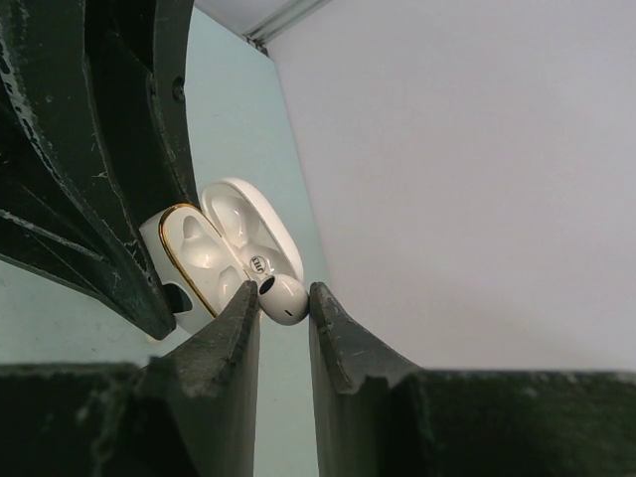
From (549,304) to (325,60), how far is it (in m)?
0.58

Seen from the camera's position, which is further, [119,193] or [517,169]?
[517,169]

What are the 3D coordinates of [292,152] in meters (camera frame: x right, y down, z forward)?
(-0.051, -0.167, 0.830)

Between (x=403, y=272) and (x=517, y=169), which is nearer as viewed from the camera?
(x=517, y=169)

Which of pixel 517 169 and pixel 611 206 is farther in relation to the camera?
pixel 517 169

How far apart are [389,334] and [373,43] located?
1.717 ft

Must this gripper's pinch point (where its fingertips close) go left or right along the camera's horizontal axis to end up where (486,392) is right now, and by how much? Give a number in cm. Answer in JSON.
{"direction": "right", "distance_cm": 2.5}

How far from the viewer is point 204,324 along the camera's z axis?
5.80 inches

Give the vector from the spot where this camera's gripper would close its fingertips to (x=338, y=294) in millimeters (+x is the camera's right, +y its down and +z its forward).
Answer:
(48, 85, 644)

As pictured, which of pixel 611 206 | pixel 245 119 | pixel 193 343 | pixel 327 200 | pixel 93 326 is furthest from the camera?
pixel 327 200

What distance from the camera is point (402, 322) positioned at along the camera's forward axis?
2.406ft

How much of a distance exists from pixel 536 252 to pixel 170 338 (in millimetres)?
522

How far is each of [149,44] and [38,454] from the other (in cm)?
12.3

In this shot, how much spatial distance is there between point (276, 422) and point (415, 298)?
0.31m

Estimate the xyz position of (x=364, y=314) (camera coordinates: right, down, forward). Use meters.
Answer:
(0.080, 0.135, 0.768)

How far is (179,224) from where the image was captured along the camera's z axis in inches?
5.49

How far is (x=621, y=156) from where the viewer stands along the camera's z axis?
1.982ft

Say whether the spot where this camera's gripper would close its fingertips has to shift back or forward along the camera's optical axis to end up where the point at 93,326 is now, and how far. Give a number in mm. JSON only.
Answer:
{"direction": "forward", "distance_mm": 225}

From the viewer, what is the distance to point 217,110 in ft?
2.13

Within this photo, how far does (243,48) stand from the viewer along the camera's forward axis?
2.602 feet

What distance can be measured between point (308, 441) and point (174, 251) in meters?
0.54

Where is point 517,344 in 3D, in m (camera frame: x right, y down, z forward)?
(0.292, 0.156, 0.651)

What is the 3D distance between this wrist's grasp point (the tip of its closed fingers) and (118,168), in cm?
7.5

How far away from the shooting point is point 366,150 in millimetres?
783

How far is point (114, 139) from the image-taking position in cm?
14.5

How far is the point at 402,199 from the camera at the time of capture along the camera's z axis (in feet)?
2.45

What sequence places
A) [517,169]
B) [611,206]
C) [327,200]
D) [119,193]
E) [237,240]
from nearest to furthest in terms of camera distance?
[119,193]
[237,240]
[611,206]
[517,169]
[327,200]
